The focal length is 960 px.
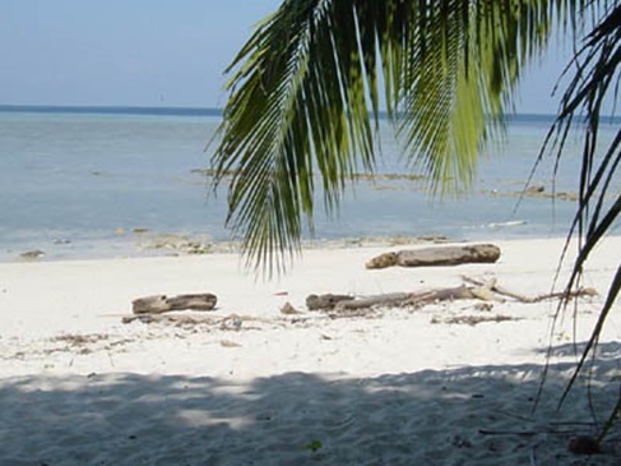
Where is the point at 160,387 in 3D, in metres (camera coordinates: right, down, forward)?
(-0.88, 0.90, 5.72)

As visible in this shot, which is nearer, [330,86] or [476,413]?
[330,86]

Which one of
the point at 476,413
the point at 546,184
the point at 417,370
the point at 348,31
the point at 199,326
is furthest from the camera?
the point at 546,184

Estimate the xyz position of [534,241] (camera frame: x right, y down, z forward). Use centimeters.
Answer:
(373, 15, 1589)

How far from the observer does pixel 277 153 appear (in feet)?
13.9

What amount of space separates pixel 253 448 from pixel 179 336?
10.1 feet

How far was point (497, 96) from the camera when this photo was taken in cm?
489

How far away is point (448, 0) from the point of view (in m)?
3.42

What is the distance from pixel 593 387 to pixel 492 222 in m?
15.1

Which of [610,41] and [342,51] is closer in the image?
[610,41]

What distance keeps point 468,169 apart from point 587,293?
3.67m

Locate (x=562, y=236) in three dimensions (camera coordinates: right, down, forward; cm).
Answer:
(485, 7, 1834)

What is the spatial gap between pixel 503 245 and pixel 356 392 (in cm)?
1012

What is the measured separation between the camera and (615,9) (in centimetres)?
220

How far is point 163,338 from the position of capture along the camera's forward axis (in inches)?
291

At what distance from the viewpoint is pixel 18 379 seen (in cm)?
604

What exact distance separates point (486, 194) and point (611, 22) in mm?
23898

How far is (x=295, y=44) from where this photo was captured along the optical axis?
4.15 meters

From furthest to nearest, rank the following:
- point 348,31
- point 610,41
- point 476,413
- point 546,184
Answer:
point 546,184 → point 476,413 → point 348,31 → point 610,41

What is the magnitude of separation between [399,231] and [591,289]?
360 inches

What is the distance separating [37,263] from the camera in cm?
1429

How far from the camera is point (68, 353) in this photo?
6960 millimetres
